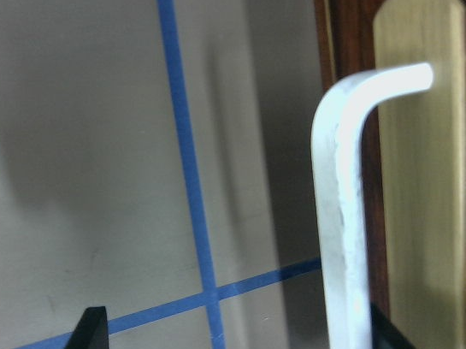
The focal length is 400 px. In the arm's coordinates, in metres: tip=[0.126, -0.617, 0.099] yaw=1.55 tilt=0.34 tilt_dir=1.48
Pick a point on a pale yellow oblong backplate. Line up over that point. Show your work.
Pale yellow oblong backplate: pixel (419, 23)
Where the gripper would land: (161, 239)
Offset right in the image ≈ 0.060 m
Offset up in the image ≈ 0.109 m
Image right, in the arm's axes = (cos(yaw), sin(yaw)) = (cos(1.55), sin(1.55)) = (0.021, 1.000)
Image up, in the arm's axes = (-sin(yaw), cos(yaw)) = (-1.000, 0.021)
Move = offset right × image right + offset up × image up = 0.060 × (0.021, 1.000) + 0.109 × (-1.000, 0.021) = (-0.108, 0.062) m
New position = tip + move = (0.126, -0.617) + (-0.108, 0.062) = (0.018, -0.555) m
Length of the move = √((-0.108)² + 0.062²) = 0.125 m
Lined up to begin with (within 0.02 m)? 0.125 ≥ 0.02, so no
